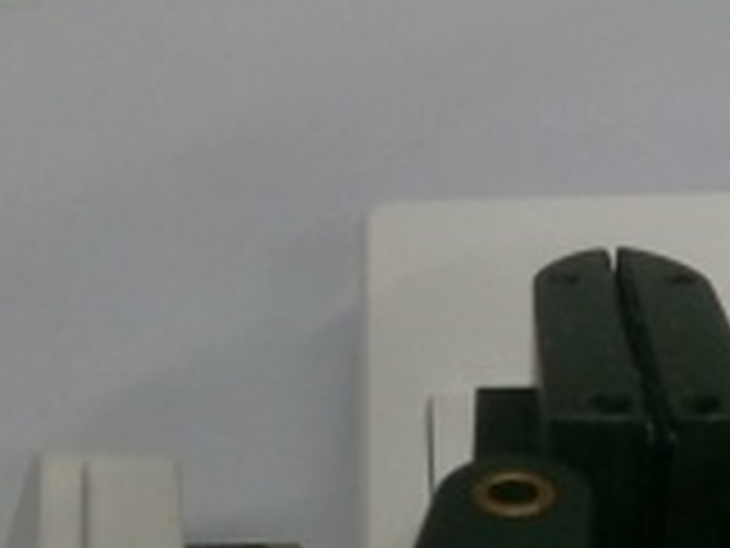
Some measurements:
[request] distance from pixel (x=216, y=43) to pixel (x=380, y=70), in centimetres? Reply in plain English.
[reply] Between pixel (x=216, y=43) and pixel (x=380, y=70), the distance is 3.4 centimetres.
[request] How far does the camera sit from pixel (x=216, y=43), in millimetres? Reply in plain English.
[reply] The range from the camera to pixel (x=216, y=43) is 209 millimetres.
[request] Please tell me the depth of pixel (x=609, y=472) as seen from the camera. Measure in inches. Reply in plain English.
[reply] The range from the camera to pixel (x=609, y=472) is 3.0 inches.
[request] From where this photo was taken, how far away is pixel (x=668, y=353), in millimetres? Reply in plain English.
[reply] The distance from the camera to pixel (x=668, y=353) is 83 millimetres.
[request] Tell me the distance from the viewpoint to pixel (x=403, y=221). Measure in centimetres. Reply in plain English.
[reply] Pixel (x=403, y=221) lies at roughly 14.9 centimetres from the camera.
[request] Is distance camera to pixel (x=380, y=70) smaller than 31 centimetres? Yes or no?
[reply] Yes.
